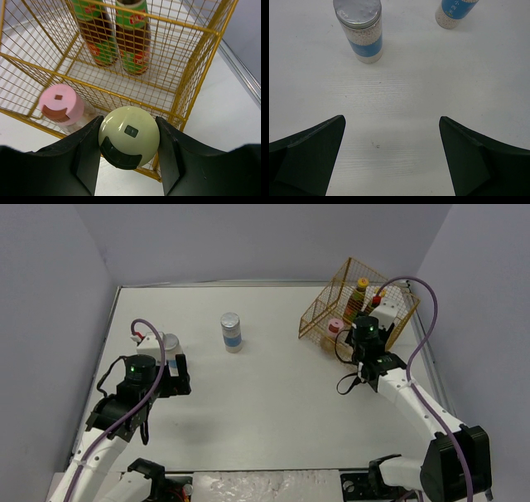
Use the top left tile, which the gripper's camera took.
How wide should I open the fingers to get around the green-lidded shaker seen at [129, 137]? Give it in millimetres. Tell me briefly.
Width-wise, the green-lidded shaker seen at [129, 137] comes in at 46mm.

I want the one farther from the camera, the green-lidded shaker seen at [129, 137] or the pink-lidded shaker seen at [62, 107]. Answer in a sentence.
Comparing the pink-lidded shaker seen at [62, 107] and the green-lidded shaker seen at [129, 137], the more distant object is the pink-lidded shaker.

